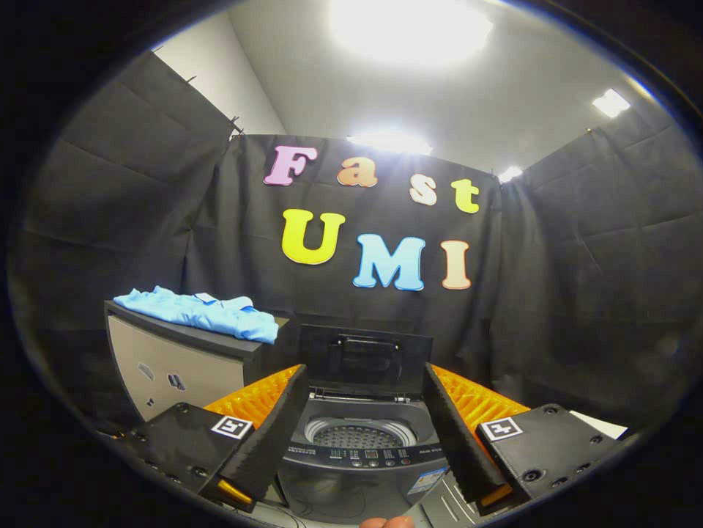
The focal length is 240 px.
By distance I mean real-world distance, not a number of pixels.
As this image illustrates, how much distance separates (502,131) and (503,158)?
1.674ft

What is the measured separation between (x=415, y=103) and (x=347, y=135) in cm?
99.6

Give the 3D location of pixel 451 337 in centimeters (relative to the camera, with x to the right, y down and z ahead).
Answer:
(50.6, 43.1, 109.6)

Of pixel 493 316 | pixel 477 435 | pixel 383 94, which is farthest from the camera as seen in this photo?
pixel 383 94

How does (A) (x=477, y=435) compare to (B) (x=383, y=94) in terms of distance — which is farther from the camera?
(B) (x=383, y=94)

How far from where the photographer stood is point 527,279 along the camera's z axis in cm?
93.7

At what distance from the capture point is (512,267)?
104.8cm

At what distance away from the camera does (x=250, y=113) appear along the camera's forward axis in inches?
59.53

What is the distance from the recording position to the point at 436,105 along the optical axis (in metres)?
1.716

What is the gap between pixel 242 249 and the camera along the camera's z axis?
111.1 cm

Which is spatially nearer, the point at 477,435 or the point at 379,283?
the point at 477,435

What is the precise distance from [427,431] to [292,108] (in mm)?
3078

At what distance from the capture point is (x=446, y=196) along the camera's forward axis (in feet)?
4.124

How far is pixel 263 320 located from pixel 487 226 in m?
1.284

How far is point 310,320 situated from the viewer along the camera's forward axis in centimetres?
110.0

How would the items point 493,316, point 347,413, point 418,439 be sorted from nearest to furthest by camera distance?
point 418,439
point 347,413
point 493,316

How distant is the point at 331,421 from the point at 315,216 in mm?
1054

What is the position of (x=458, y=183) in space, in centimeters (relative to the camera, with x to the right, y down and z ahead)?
(63.5, -57.1, 128.5)

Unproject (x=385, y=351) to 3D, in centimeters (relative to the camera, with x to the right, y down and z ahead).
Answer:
(8.3, 25.5, 56.8)

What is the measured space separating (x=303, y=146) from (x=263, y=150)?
0.828 feet

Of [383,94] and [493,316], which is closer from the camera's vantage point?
[493,316]

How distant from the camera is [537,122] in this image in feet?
4.501

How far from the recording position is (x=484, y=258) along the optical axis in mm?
1166
